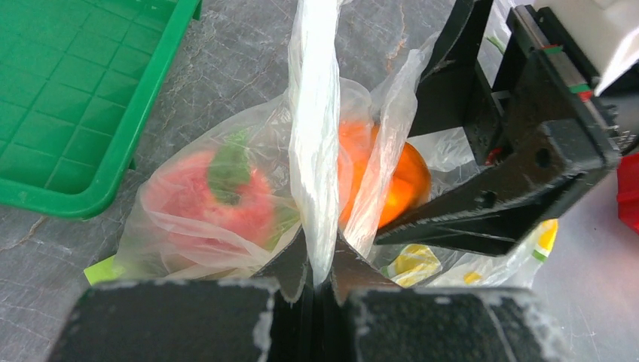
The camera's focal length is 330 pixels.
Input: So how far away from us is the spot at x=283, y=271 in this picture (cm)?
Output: 8.5 centimetres
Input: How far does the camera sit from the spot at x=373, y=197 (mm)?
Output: 156 millimetres
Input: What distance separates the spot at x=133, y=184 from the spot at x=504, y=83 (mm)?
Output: 251 millimetres
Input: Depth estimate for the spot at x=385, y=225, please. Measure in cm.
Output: 19.4 centimetres
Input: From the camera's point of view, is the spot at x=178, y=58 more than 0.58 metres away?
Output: no
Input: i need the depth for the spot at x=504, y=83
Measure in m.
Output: 0.187 metres
